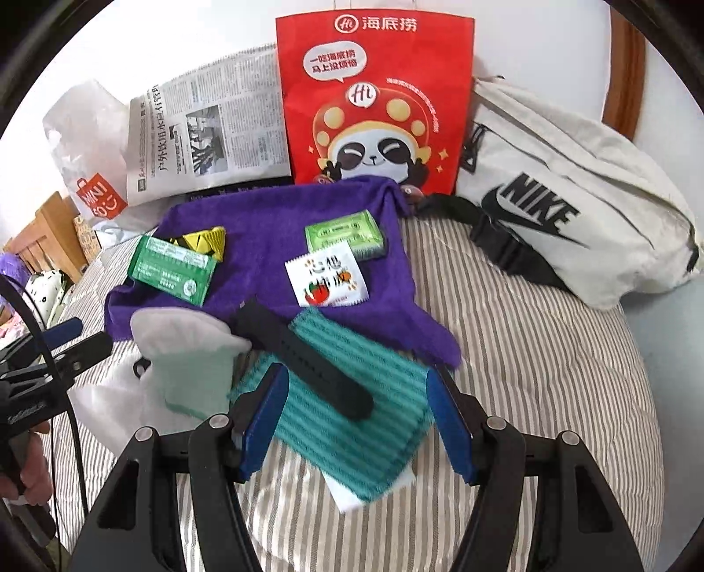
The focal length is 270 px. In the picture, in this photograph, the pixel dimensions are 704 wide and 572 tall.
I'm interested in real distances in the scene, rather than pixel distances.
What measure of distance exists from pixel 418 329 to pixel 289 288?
0.439ft

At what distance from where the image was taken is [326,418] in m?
0.144

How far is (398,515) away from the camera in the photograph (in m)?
0.139

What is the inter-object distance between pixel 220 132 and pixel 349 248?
261 millimetres

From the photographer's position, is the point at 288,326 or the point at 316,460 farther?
the point at 288,326

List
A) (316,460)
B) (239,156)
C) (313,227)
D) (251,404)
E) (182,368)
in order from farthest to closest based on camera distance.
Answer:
(239,156), (313,227), (182,368), (316,460), (251,404)

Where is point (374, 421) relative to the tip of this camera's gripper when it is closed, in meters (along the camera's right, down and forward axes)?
(0.008, 0.032, 0.012)

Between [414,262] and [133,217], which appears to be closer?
[414,262]

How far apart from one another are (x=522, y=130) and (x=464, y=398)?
31.0 cm

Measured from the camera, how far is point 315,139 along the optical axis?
30.4 centimetres

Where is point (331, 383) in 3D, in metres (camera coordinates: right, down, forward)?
(-0.015, 0.050, 0.154)

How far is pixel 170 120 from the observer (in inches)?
10.38

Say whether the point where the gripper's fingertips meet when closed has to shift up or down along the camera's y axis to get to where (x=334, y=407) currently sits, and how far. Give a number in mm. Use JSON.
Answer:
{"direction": "down", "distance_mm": 25}

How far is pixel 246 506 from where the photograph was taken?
5.52 inches

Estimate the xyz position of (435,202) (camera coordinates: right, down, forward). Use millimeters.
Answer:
(102, -127, 331)

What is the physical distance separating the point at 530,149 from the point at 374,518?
0.382 metres

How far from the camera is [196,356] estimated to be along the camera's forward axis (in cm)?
18.0

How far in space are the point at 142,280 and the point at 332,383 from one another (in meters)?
0.266

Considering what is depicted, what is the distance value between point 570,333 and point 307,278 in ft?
0.918

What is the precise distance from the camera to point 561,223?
0.732ft

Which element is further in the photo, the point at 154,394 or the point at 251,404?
the point at 154,394

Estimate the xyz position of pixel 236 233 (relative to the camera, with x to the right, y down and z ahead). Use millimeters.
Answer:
(-160, -87, 326)

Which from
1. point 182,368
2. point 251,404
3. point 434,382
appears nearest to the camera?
point 251,404

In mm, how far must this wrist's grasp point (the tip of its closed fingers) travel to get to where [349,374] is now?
33

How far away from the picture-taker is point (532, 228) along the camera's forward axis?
0.255 m

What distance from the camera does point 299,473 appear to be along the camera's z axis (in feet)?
0.527

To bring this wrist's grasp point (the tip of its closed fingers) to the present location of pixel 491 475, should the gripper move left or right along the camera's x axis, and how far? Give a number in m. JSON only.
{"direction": "right", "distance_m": 0.033}
